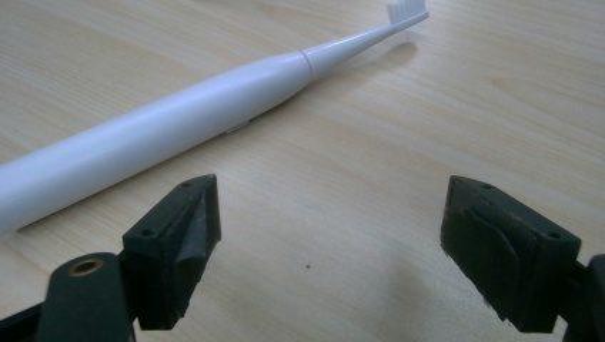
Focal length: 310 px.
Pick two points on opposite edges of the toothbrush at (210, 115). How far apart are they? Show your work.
Physical size ~ 2.5 cm
Edges: (196, 84), (219, 133)
Size in pixels = sqrt((219 - 196)**2 + (133 - 84)**2) = 54 px
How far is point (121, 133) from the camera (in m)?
0.132
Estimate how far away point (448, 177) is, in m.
0.146
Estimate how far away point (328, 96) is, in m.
0.168
